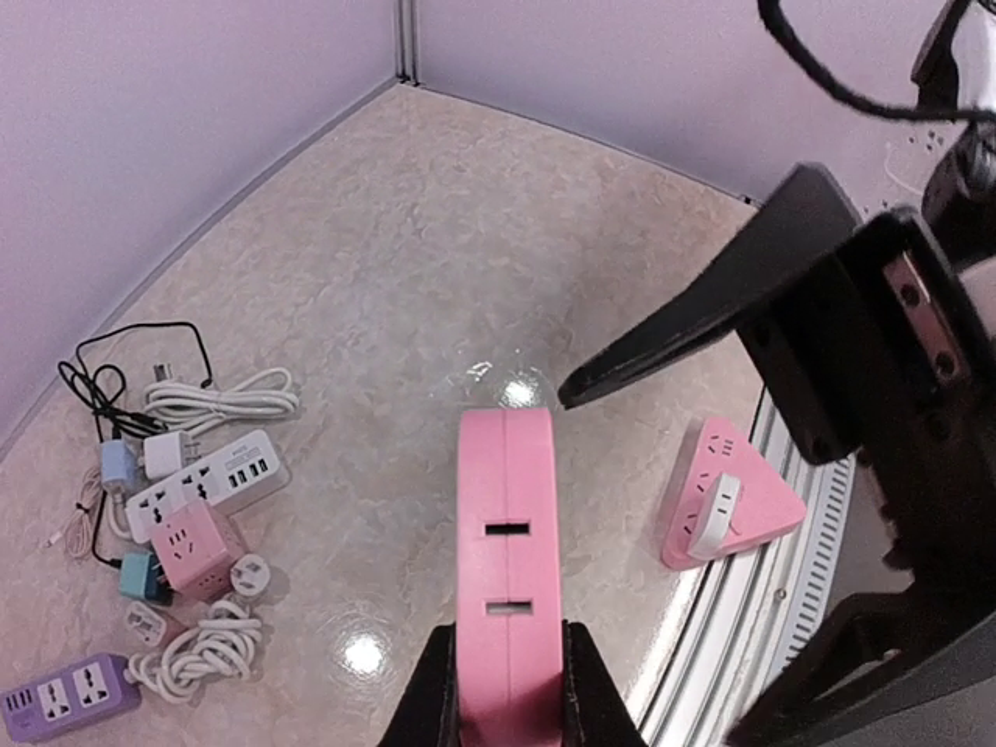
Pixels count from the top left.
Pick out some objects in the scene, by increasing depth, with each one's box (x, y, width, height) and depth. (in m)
- white power adapter: [124, 601, 61, 46]; 0.350 m
- coiled white cable: [126, 599, 137, 104]; 0.361 m
- pink cube: [151, 503, 95, 99]; 0.375 m
- white power adapter: [688, 473, 54, 87]; 0.377 m
- teal cube: [118, 552, 55, 53]; 0.384 m
- white power adapter: [230, 554, 42, 47]; 0.386 m
- coiled white cable: [47, 467, 56, 92]; 0.414 m
- pink triangular block: [661, 417, 145, 153]; 0.430 m
- white power strip: [124, 430, 165, 115]; 0.445 m
- white power adapter: [143, 431, 56, 50]; 0.445 m
- coiled white cable: [143, 367, 157, 69]; 0.486 m
- black cable: [58, 321, 155, 249]; 0.494 m

